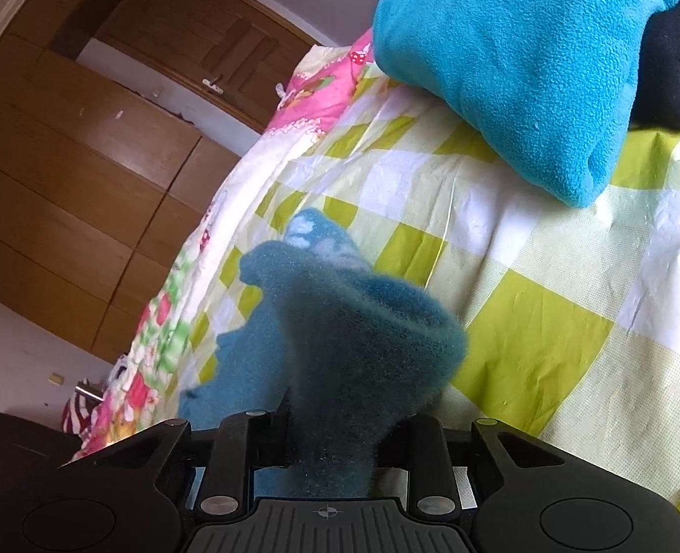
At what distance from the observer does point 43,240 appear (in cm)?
174.9

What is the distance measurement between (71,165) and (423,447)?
2399mm

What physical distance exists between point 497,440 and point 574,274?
8.0 centimetres

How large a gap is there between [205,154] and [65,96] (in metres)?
1.02

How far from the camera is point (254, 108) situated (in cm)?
249.3

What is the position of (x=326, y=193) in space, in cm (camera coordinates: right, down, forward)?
(-1.2, -7.7, 33.9)

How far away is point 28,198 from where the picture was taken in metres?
1.64

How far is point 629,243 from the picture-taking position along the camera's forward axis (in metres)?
0.10

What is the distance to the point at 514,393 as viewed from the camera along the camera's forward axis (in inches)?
4.71

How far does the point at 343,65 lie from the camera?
56.5cm

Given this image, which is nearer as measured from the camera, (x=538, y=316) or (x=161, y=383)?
(x=538, y=316)

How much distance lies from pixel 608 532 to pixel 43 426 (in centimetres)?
190.1

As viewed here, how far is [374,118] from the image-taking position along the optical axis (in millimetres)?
377

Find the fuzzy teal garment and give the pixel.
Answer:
[348,342]

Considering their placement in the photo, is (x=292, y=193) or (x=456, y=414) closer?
(x=456, y=414)

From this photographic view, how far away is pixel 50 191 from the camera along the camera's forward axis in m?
1.69

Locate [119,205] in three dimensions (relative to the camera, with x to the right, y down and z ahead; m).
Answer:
(-1.301, -0.447, 1.893)

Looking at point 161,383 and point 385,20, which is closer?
point 385,20
